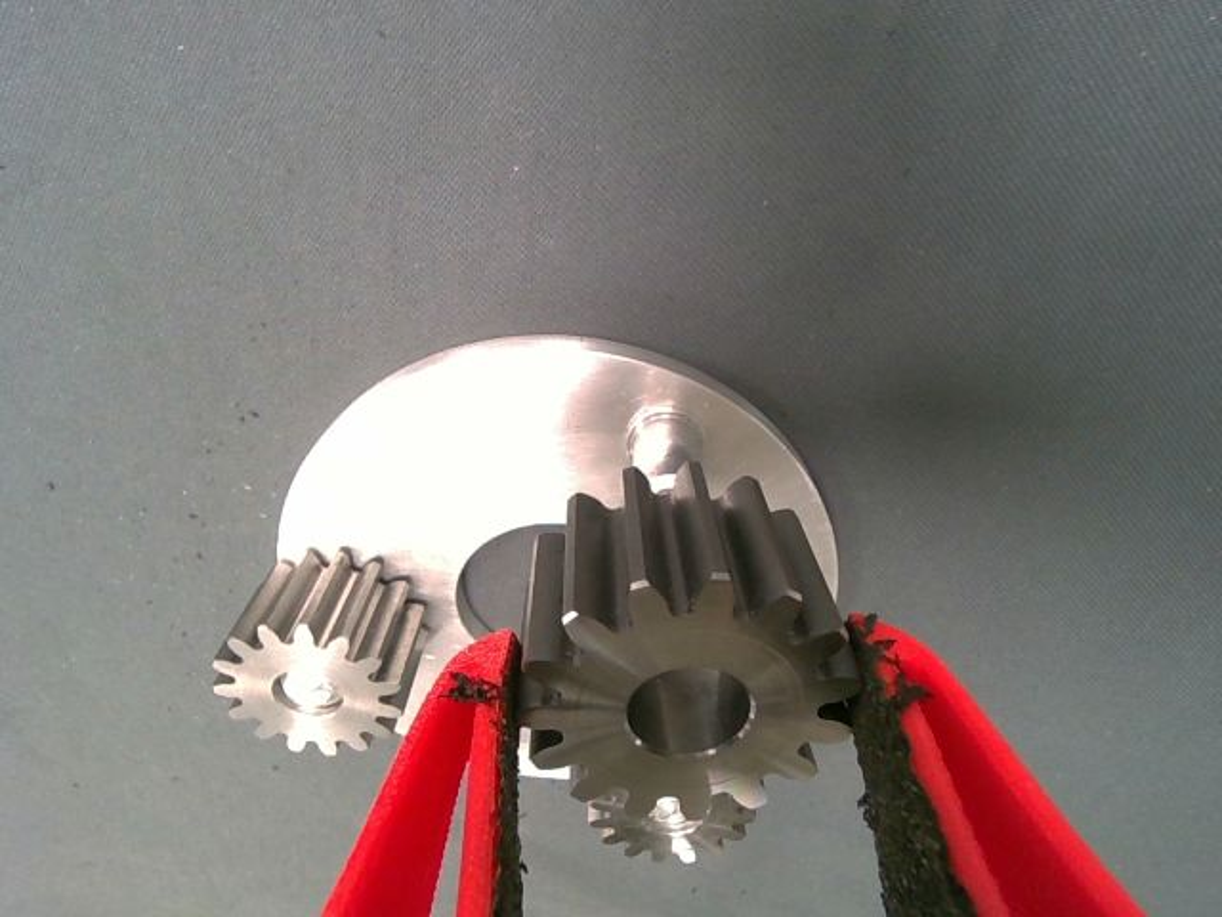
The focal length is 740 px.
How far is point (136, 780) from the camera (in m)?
0.223
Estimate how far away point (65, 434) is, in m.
0.161
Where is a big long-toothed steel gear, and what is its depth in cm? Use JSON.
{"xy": [684, 654], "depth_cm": 8.3}
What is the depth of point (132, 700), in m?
0.205
